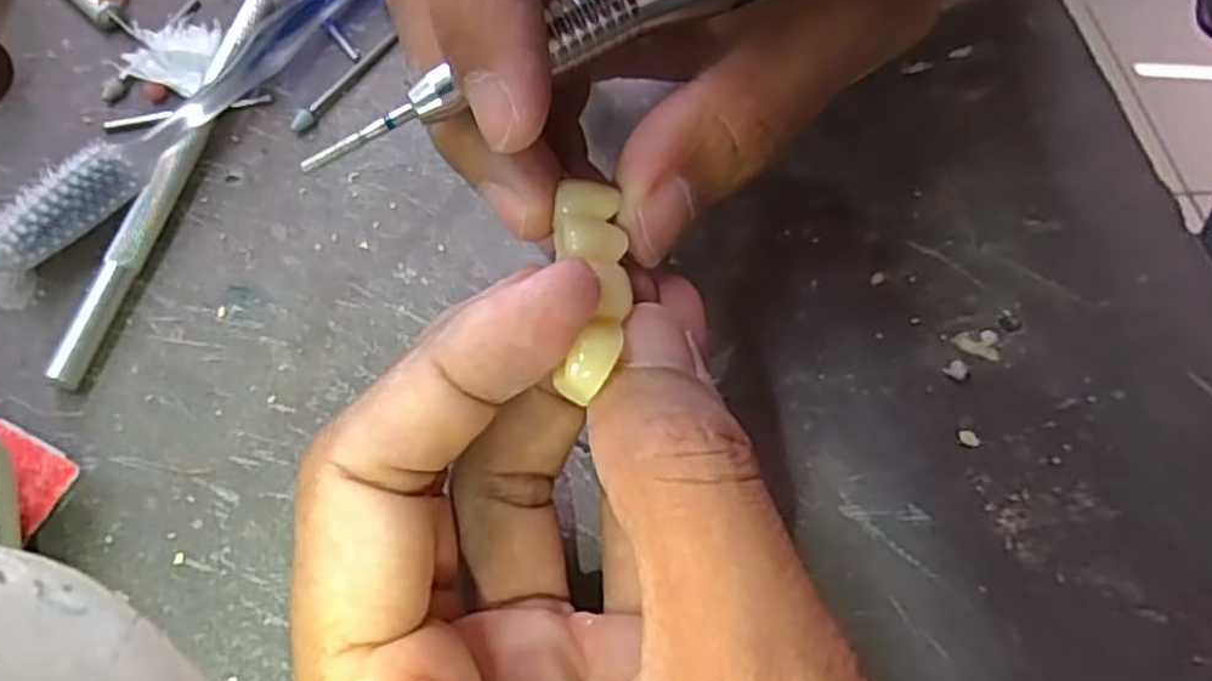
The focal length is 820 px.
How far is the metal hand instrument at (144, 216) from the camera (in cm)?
20.1
